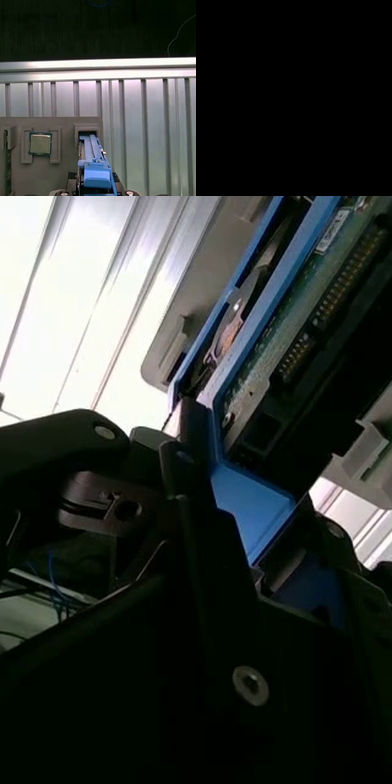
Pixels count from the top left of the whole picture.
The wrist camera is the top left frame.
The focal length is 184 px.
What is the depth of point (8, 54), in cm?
111.7
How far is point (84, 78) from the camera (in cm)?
32.1
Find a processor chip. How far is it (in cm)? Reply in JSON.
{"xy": [40, 144], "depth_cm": 29.7}
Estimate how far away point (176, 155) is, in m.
0.32
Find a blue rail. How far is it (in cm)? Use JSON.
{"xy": [94, 170], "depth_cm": 13.4}
